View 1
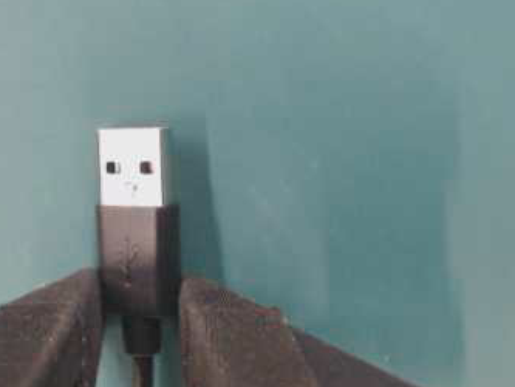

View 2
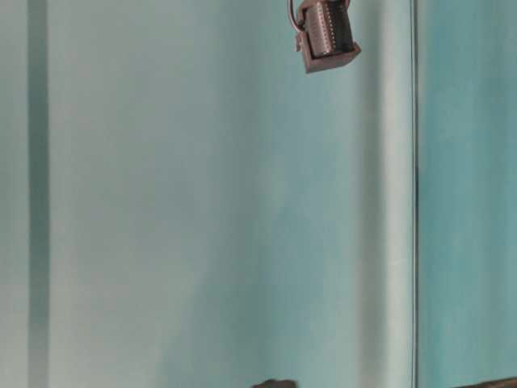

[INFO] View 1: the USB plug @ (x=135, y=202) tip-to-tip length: 33 mm
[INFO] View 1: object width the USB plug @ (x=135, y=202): 15 mm
